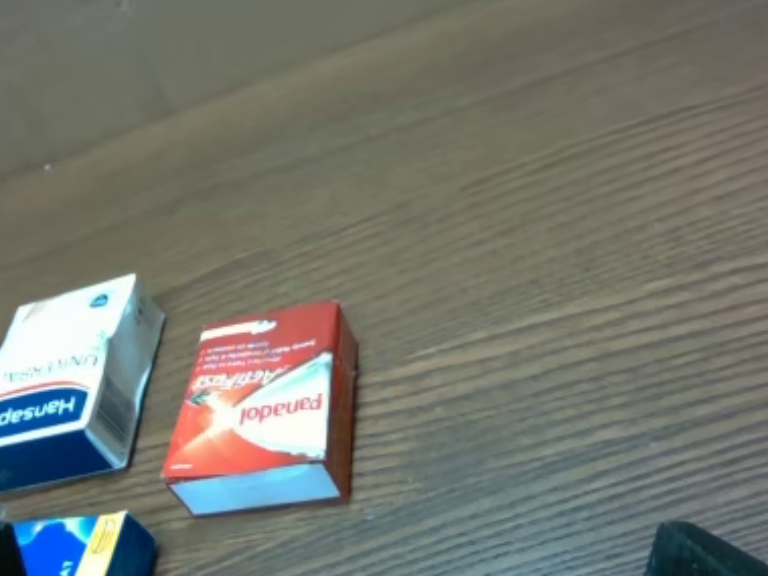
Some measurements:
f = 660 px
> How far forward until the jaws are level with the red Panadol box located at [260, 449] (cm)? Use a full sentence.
Only counting the approach direction, the red Panadol box located at [260, 449] is forward of the fingertip plane by 13.9 cm.
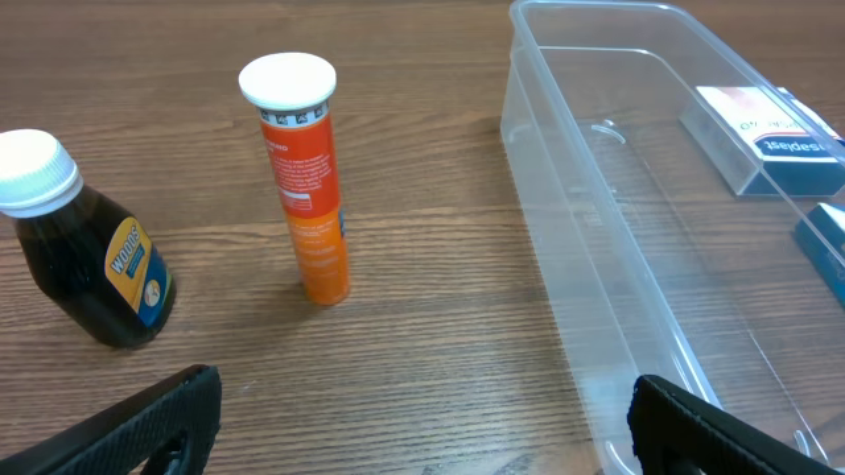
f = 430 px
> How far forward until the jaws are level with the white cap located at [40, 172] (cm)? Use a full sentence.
Only counting the approach direction, the white cap located at [40, 172] is forward of the fingertip plane by 8.0 cm.
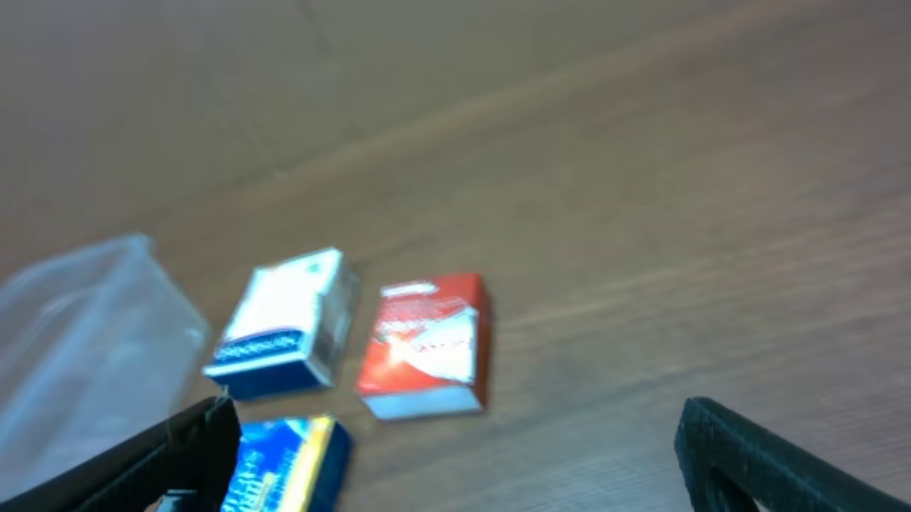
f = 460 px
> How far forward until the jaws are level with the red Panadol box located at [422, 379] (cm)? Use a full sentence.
Only counting the approach direction, the red Panadol box located at [422, 379] is forward of the fingertip plane by 13.4 cm.
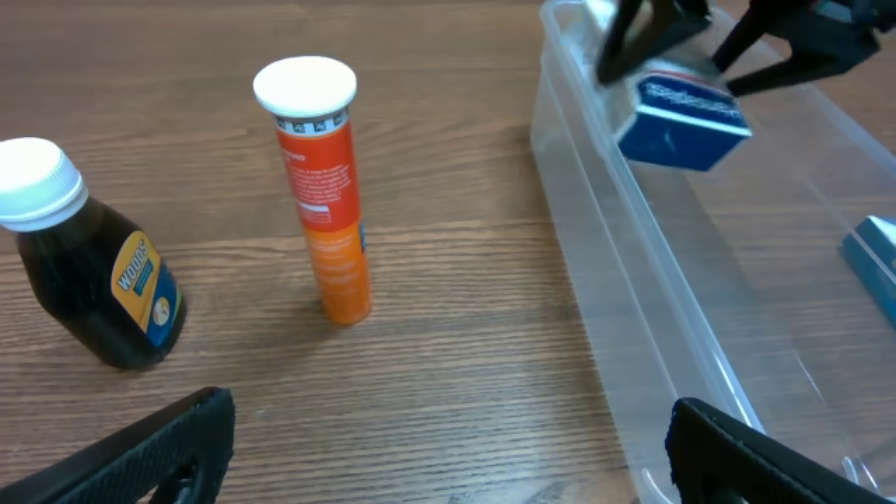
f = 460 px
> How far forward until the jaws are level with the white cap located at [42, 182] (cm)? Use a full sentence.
Only counting the approach direction, the white cap located at [42, 182] is forward of the fingertip plane by 8.0 cm.
